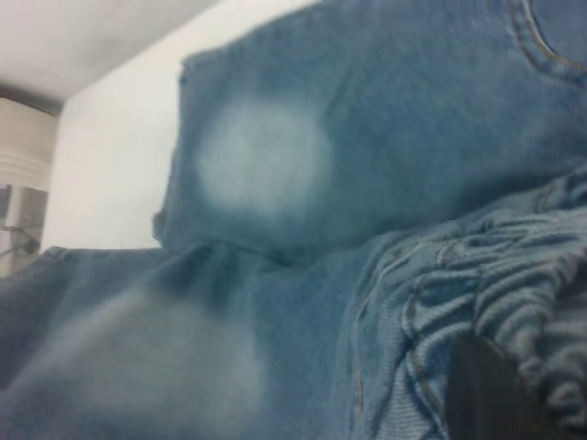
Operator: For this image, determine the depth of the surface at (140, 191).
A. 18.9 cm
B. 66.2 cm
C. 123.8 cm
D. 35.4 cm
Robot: B
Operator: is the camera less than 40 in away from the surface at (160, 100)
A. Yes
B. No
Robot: A
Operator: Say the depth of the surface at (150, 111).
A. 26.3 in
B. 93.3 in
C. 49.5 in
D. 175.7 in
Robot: A
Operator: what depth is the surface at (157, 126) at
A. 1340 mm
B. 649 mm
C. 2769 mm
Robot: B
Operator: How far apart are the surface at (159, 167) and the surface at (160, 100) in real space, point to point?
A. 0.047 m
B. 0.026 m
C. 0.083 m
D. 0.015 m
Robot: C
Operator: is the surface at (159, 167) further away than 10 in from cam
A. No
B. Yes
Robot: B
